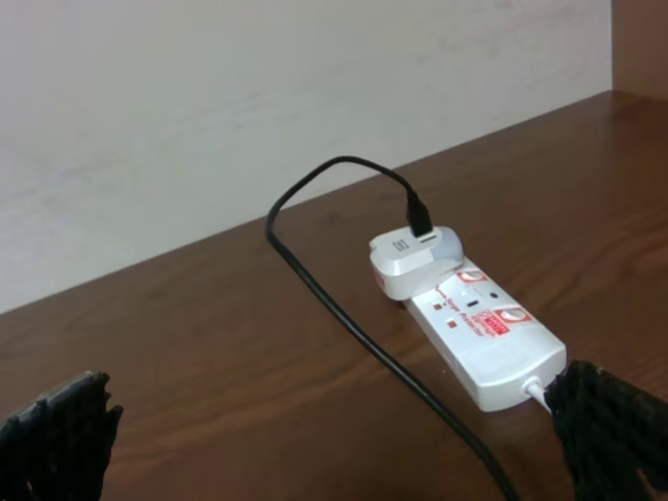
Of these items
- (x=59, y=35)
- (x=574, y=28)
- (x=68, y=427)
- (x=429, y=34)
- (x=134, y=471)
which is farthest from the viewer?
(x=574, y=28)

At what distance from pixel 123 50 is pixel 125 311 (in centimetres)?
29.5

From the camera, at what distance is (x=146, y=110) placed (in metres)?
0.530

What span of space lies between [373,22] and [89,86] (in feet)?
1.133

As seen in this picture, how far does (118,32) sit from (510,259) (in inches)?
18.72

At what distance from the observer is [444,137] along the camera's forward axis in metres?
0.648

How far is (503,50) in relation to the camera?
0.613m

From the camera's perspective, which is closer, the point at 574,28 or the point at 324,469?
the point at 324,469

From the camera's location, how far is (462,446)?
0.263 meters

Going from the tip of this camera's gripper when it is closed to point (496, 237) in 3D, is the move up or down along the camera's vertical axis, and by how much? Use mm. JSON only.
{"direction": "up", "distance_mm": 47}

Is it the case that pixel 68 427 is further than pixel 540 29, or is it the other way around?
pixel 540 29

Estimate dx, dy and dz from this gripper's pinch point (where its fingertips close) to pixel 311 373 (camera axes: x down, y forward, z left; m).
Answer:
(0.059, 0.249, 0.014)

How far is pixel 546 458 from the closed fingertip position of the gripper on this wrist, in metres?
0.206

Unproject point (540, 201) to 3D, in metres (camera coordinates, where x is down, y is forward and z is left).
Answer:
(-0.051, 0.468, -0.212)

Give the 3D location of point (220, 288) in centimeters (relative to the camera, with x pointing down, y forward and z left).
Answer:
(4.2, 49.1, 12.4)

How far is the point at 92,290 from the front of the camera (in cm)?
57.8

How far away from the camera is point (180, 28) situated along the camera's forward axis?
1.657 ft

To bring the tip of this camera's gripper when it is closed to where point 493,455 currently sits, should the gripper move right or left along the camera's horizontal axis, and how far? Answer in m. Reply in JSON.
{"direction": "right", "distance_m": 0.092}

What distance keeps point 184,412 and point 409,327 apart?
0.187 m

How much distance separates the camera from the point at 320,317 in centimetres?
39.9

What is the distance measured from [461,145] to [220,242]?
365 millimetres

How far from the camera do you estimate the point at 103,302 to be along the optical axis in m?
0.539

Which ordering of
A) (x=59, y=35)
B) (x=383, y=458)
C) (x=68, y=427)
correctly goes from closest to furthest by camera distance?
(x=68, y=427), (x=383, y=458), (x=59, y=35)

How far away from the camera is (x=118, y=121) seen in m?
0.527

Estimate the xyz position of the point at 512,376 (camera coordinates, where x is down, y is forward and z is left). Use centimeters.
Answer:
(7.4, 26.8, -10.5)

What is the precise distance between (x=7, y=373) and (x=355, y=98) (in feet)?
1.681

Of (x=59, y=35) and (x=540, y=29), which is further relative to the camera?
(x=540, y=29)
